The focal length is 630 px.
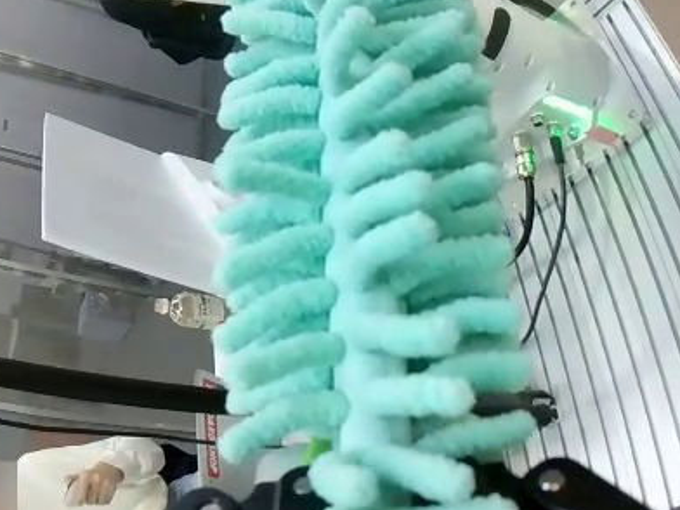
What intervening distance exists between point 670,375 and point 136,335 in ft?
8.203

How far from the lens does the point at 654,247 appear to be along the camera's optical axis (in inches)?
24.95

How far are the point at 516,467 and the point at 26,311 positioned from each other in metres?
2.343

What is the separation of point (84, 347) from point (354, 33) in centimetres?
270.9

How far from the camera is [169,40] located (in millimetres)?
2402

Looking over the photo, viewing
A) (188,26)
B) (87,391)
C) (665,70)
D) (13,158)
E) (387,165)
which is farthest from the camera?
(13,158)

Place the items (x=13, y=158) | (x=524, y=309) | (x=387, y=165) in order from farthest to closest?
(x=13, y=158), (x=524, y=309), (x=387, y=165)

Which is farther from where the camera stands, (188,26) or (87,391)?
(188,26)

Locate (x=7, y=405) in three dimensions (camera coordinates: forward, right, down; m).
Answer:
(2.160, -1.293, 0.599)

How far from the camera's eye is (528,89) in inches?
27.19

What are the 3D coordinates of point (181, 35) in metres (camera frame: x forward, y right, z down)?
(2.405, -0.660, -0.893)

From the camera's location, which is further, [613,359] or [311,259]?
[613,359]

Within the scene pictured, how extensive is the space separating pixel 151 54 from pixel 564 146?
3124mm

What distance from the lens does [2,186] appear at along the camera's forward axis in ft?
8.641

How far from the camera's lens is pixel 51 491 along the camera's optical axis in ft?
4.362

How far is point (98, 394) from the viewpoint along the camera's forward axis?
371 mm

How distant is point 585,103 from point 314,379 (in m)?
0.687

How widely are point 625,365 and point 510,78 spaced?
355 mm

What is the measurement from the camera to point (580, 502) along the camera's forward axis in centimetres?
9.5

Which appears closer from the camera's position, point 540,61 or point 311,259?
point 311,259

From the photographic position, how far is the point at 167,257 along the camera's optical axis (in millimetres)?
682

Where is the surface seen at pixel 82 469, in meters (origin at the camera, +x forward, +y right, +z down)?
(1.353, -0.615, 0.517)

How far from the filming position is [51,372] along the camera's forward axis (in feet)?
1.173
